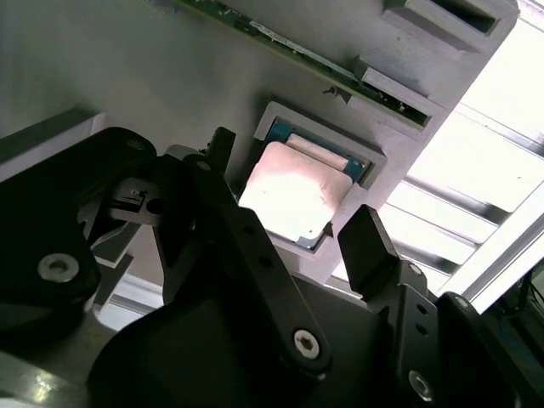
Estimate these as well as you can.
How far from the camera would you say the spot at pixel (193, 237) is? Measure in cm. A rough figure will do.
roughly 10 centimeters

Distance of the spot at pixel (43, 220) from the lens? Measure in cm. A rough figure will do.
roughly 7 centimeters

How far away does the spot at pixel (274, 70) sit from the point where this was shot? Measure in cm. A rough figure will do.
roughly 14 centimeters

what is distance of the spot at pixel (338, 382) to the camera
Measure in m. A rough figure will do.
roughly 0.07 meters

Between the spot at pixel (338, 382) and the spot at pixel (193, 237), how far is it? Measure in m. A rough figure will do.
roughly 0.06 meters

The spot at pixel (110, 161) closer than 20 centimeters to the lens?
yes

